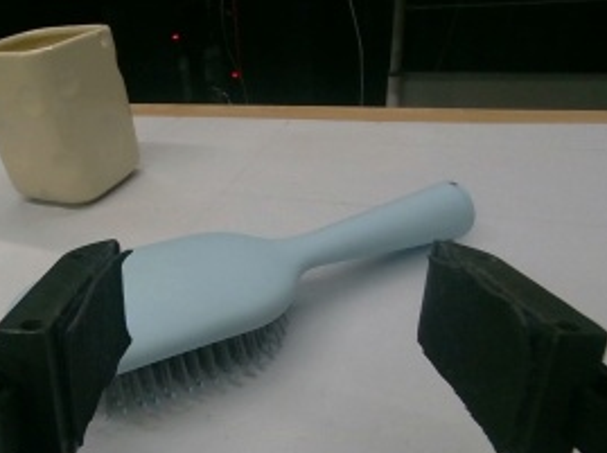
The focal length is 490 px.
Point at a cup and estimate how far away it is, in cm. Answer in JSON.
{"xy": [53, 111], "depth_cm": 30.5}
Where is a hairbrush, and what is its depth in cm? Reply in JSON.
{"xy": [251, 280], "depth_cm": 19.3}
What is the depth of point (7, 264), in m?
0.296
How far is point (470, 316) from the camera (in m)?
0.084
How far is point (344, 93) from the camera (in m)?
1.557
